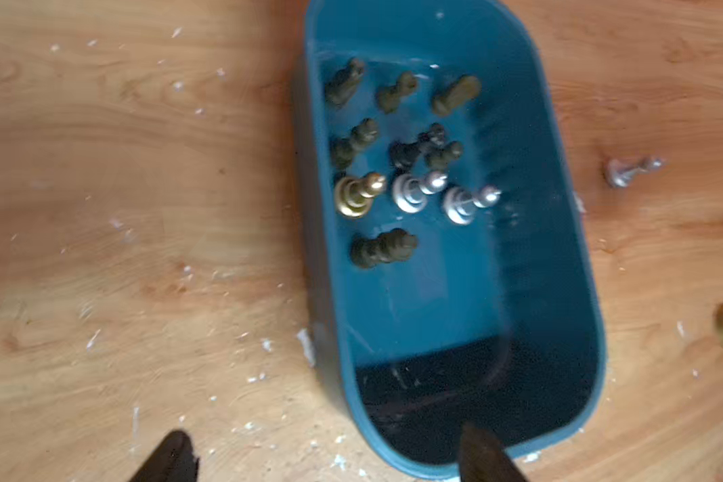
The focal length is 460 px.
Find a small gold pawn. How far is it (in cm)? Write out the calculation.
Pixel: (465, 89)
Edges: (433, 110), (478, 79)
Span in the image = sqrt((478 - 433)^2 + (110 - 79)^2) = 55 px
Real span ≈ 3.6 cm
Depth = focal length * real span / span in the image = 460 * 3.6 / 55 = 30.1 cm
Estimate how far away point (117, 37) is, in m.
0.257
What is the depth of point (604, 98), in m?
0.420
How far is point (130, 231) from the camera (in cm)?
23.5
